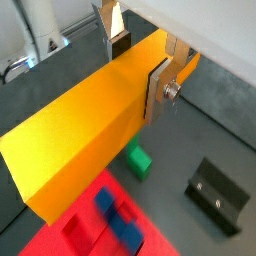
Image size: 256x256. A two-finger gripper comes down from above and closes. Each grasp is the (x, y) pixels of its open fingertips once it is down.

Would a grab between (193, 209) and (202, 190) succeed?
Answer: Yes

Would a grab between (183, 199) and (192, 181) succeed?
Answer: No

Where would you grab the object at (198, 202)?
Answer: [[194, 213], [219, 205]]

